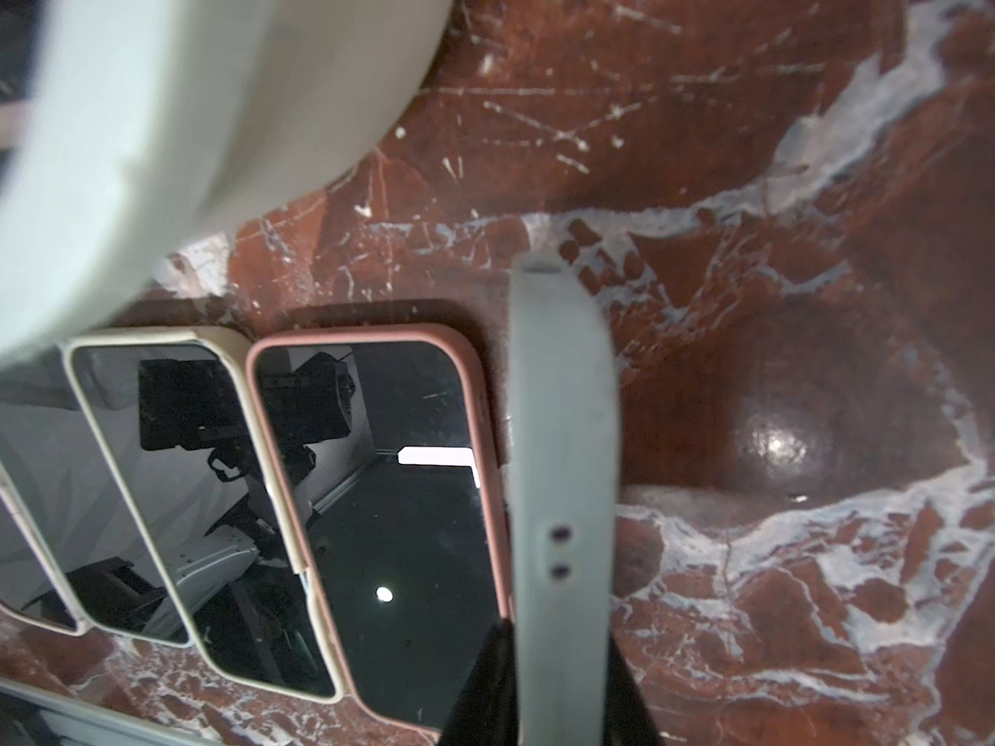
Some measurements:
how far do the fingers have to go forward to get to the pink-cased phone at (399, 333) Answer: Approximately 4.5cm
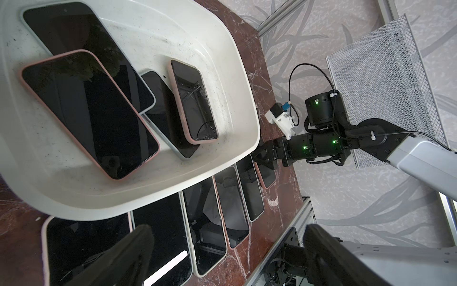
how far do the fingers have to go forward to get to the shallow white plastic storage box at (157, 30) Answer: Approximately 29.6cm
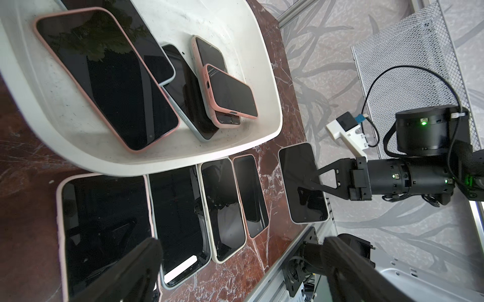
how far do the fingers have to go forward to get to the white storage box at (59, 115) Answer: Approximately 9.9cm
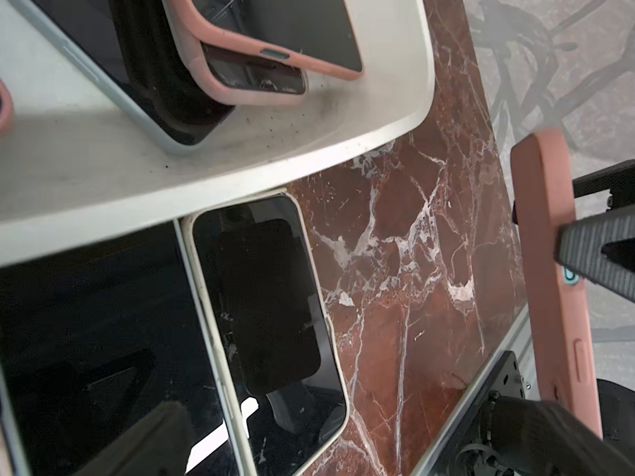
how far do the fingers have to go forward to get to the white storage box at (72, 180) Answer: Approximately 7.9cm
